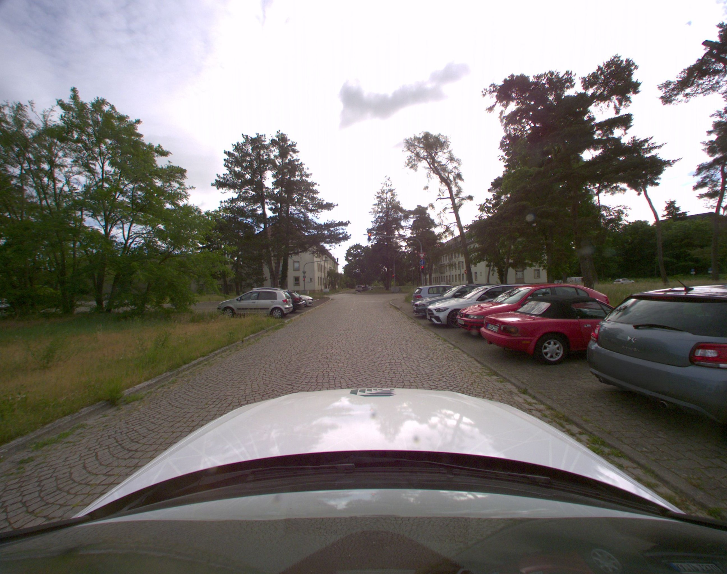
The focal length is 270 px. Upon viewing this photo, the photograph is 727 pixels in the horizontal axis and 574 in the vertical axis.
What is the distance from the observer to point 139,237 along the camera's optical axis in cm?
1332

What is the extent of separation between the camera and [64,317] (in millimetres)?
11534

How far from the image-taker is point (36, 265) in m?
13.5

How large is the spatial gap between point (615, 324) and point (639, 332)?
31 centimetres

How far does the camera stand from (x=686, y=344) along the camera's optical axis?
2702 millimetres

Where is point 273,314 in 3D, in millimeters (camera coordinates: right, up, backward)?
(-4887, -1479, -14034)

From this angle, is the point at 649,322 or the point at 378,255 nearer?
the point at 649,322

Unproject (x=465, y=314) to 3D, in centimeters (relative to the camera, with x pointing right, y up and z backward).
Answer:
(285, -83, -800)

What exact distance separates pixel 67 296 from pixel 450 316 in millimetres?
17091

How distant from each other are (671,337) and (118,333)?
43.1 ft

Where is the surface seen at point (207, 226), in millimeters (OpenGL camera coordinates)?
(-7007, 2536, -11841)

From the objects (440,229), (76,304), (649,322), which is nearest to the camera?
(649,322)

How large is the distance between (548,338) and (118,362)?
26.7ft

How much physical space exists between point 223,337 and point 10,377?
12.7ft

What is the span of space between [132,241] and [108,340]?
8.23 m

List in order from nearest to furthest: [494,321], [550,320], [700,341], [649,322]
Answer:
1. [700,341]
2. [649,322]
3. [550,320]
4. [494,321]

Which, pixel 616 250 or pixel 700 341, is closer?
pixel 700 341

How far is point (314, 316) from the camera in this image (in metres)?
14.8

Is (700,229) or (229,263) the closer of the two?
(229,263)

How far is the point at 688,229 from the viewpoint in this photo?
238 feet

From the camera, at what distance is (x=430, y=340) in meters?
7.68

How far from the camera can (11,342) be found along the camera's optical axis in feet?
25.4

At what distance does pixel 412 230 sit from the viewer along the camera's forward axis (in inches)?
2082
